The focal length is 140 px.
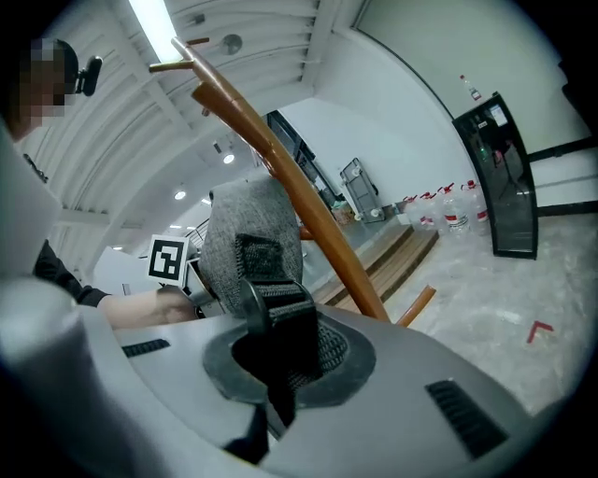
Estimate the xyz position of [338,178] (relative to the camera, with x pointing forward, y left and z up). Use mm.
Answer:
(2802, -853, 1213)

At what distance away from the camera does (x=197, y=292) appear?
0.161 meters

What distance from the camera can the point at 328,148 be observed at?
8.103 ft

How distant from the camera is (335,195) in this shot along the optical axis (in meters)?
4.019

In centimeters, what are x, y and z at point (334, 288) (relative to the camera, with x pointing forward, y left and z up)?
(153.6, -40.9, -60.5)

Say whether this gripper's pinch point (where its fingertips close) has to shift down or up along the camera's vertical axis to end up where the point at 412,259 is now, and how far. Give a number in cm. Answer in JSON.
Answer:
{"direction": "down", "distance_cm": 18.2}

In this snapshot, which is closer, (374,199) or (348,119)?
(348,119)

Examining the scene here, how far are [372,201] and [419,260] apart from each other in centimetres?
129.7

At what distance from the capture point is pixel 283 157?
0.144m

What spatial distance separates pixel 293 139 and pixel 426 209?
4109 mm

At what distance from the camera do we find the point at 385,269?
1384 millimetres

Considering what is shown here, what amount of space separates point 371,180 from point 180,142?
281.5 cm

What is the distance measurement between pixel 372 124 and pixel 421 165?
2.644 feet

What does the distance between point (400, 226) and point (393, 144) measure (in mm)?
1099

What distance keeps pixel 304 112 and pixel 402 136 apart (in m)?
2.015

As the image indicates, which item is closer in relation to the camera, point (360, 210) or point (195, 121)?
point (195, 121)

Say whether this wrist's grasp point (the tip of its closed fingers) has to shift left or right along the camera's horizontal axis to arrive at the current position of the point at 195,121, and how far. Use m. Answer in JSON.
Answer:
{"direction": "left", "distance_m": 1.304}

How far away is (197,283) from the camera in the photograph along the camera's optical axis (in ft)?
0.528

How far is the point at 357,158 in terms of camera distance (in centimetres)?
201.7

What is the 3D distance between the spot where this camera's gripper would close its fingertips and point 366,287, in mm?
102

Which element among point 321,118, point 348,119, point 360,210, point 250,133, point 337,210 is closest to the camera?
point 250,133

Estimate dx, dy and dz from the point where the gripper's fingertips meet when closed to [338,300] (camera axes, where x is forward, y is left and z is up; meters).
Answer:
(1.314, -0.444, -0.640)

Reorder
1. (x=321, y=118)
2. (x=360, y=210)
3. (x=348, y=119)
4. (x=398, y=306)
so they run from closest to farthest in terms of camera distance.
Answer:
(x=398, y=306) < (x=348, y=119) < (x=321, y=118) < (x=360, y=210)

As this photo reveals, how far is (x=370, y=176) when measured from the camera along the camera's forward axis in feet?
6.646

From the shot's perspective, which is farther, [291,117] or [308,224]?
[291,117]

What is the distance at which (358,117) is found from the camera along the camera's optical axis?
1.492m

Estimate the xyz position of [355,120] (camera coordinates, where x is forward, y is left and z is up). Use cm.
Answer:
(157.4, -80.1, 161.6)
